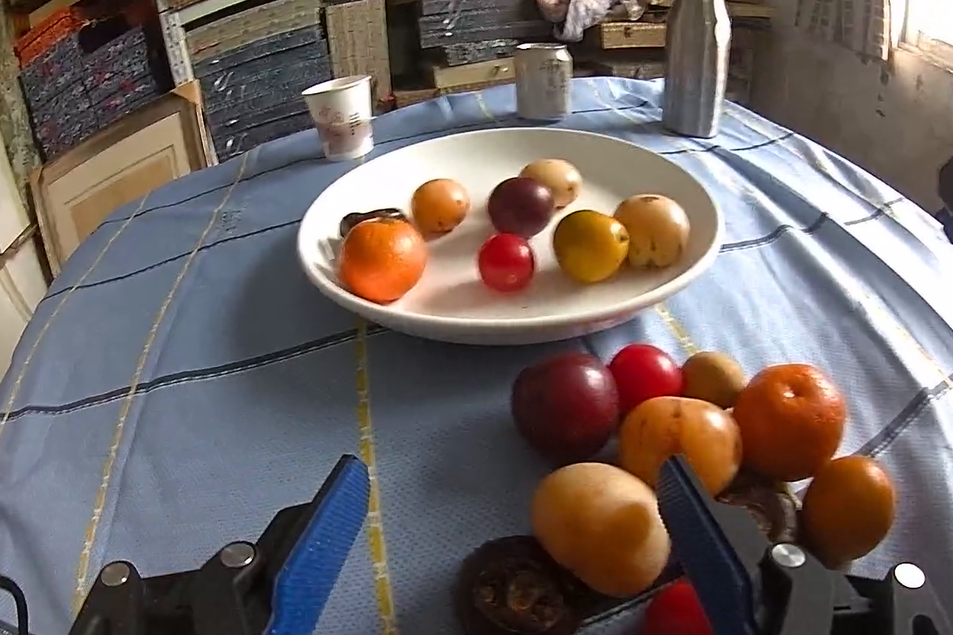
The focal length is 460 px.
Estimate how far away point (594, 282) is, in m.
0.234
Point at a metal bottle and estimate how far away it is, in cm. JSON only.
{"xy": [697, 49], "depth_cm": 38.9}
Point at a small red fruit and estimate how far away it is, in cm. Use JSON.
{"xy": [506, 261], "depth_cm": 22.3}
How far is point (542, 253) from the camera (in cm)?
26.7
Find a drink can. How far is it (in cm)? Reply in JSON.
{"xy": [543, 80], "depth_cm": 45.1}
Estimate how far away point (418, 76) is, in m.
1.246
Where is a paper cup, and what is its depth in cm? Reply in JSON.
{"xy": [341, 118], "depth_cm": 41.1}
